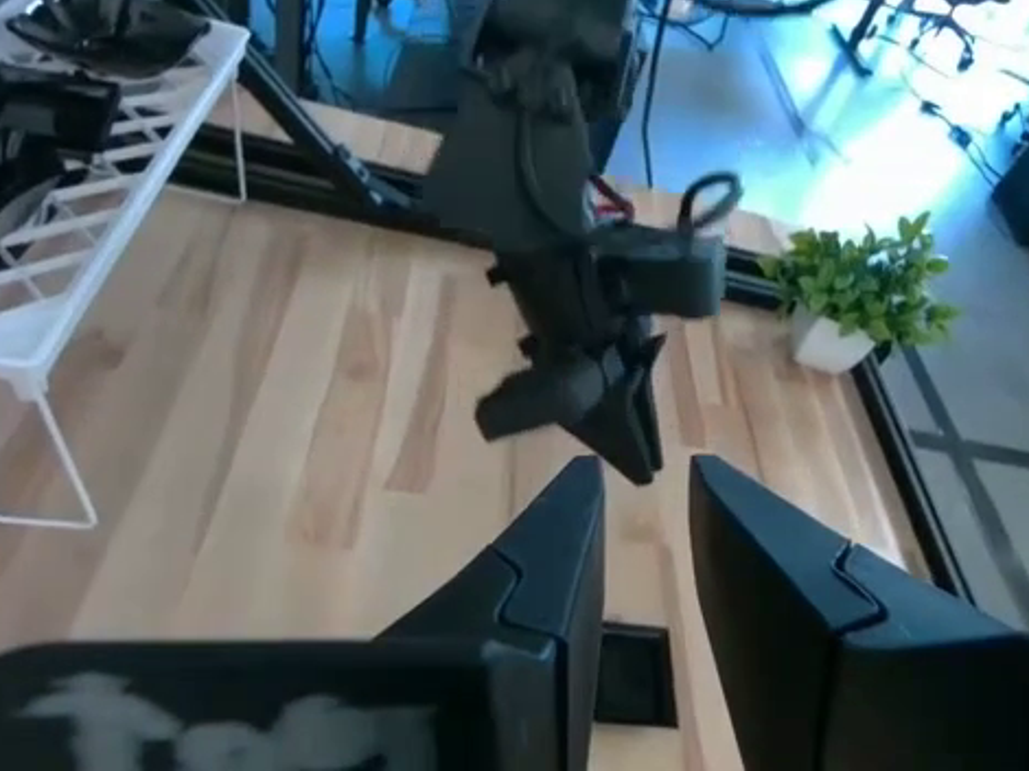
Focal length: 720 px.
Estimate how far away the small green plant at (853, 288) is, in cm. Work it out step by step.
Physical size ≈ 13.1 cm
Opposite edges: (782, 299), (932, 277)
Size in pixels = √((932 − 782)² + (299 − 277)²) = 152 px
Depth = focal length × physical size ÷ size in pixels = 720 × 13.1 ÷ 152 = 62.1 cm
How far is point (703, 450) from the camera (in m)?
0.596
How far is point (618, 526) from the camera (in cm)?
51.9
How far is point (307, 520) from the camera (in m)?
0.449
